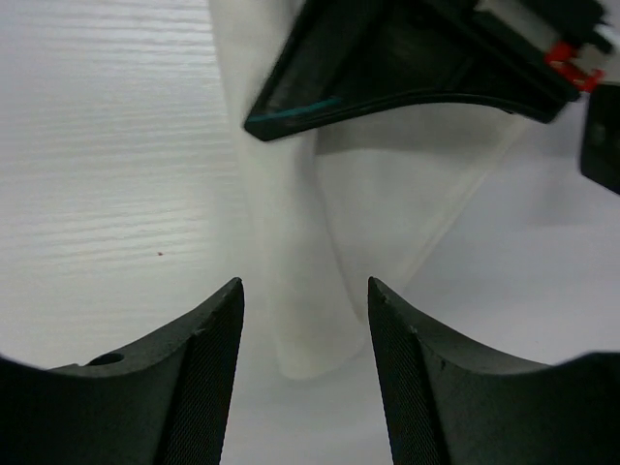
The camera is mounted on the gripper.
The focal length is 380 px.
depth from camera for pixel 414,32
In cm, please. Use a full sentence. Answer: The depth of pixel 414,32 is 13 cm.
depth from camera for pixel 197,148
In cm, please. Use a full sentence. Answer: The depth of pixel 197,148 is 19 cm.
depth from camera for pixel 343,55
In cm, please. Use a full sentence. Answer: The depth of pixel 343,55 is 14 cm.
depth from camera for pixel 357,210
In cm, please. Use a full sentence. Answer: The depth of pixel 357,210 is 21 cm.
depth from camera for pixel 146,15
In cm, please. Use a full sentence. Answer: The depth of pixel 146,15 is 18 cm.
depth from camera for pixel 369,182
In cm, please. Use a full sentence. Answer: The depth of pixel 369,182 is 21 cm.
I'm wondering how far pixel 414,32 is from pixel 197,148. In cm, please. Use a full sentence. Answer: Between pixel 197,148 and pixel 414,32, the distance is 11 cm.
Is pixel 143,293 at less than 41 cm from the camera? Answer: yes
